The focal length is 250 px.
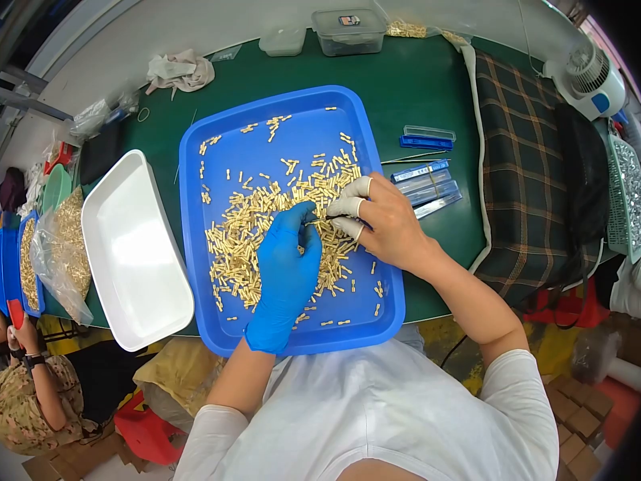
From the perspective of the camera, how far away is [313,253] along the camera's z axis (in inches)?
10.30

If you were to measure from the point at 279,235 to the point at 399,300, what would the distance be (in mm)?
182

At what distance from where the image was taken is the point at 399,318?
1.006 ft

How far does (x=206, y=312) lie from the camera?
33.2 cm

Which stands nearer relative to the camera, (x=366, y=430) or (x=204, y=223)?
(x=366, y=430)

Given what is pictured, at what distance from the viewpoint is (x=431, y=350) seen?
111.2cm

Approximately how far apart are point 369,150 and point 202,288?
1.034 ft

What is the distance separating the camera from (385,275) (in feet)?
1.119

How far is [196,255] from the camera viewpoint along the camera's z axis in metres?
0.339

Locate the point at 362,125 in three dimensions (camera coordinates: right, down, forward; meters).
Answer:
(0.063, -0.165, 0.325)

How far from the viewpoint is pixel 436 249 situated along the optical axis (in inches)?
10.37

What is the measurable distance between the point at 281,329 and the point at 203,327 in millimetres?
156

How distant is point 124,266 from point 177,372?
42.4 centimetres

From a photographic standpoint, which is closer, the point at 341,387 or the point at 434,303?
the point at 341,387

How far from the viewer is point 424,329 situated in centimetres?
109.6

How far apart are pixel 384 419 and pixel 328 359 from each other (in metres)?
0.120

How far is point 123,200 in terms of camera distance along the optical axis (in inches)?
16.92

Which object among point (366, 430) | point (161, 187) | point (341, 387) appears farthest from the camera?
point (161, 187)

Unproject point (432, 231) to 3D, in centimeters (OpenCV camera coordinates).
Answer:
(17.0, -1.4, 34.6)

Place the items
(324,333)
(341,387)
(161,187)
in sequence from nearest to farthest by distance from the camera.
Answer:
1. (341,387)
2. (324,333)
3. (161,187)

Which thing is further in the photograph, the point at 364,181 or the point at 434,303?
the point at 434,303

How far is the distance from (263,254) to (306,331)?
16.1 cm

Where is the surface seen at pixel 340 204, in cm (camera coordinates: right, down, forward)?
(2.1, -3.8, 25.9)
